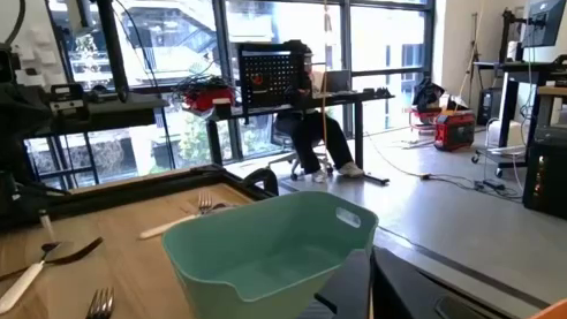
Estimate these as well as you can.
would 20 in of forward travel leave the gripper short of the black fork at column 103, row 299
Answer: no
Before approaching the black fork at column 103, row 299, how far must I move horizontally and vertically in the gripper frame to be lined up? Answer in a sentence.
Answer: The alignment correction needed for the black fork at column 103, row 299 in gripper coordinates is 10.5 in left and 7.6 in down.
